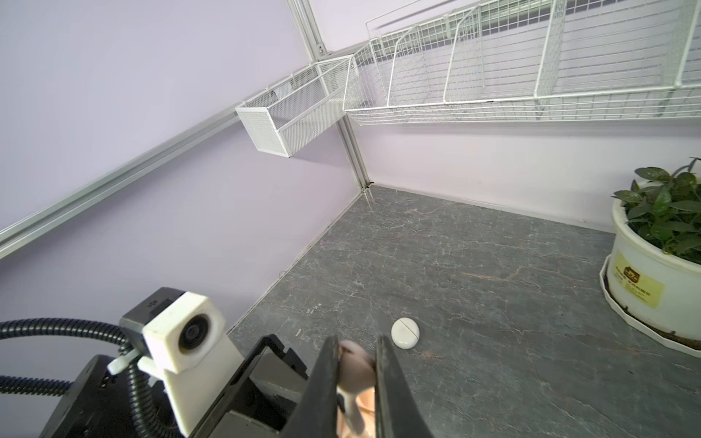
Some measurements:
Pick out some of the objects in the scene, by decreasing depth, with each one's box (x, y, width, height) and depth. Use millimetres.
1. white wire basket: [236, 57, 114, 100], 542 mm
2. white round object: [391, 317, 29, 32], 434 mm

